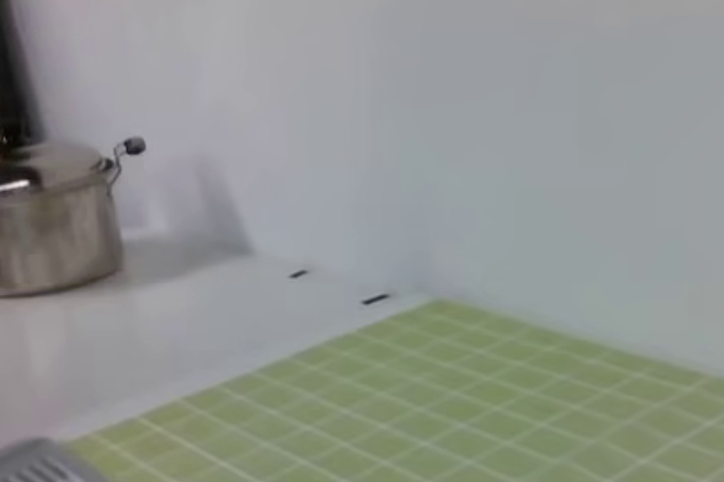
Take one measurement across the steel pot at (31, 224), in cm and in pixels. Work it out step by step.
Actual size ≈ 17.8 cm
Edge pixels: (28, 146), (39, 293)
Size in the image = √((39 - 28)² + (293 - 146)²) = 147 px
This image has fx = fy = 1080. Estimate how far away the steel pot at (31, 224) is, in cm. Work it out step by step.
Depth = focal length · actual size / size in the image = 1080 · 17.8 / 147 = 130.8 cm
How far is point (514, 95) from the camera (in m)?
0.950
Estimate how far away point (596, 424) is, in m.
0.815
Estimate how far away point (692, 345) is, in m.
0.893
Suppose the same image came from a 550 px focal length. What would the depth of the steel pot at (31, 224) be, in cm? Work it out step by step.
Depth = focal length · actual size / size in the image = 550 · 17.8 / 147 = 66.6 cm
